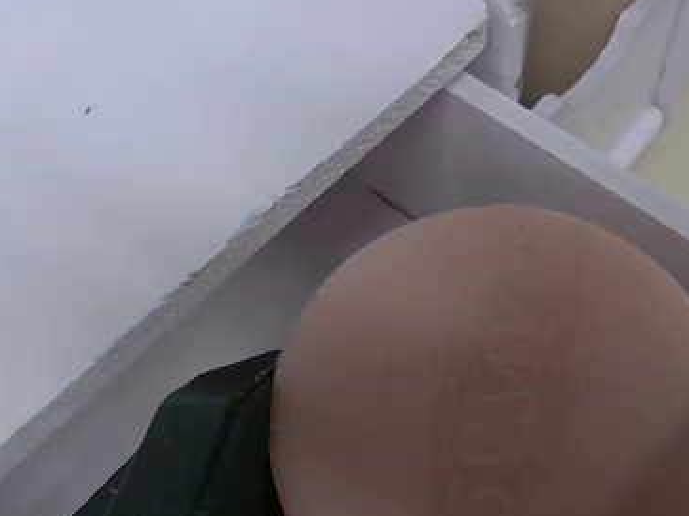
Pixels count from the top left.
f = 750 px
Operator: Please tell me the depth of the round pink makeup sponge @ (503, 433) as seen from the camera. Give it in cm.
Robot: The depth is 7.5 centimetres.
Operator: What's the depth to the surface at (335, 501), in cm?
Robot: Looks like 7.4 centimetres.
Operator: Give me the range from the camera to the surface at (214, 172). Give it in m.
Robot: Looks like 0.099 metres.
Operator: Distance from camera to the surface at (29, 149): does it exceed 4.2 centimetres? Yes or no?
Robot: Yes.
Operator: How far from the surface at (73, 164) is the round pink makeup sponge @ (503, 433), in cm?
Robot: 6.6 centimetres
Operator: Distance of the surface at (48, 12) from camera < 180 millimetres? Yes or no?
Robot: Yes.
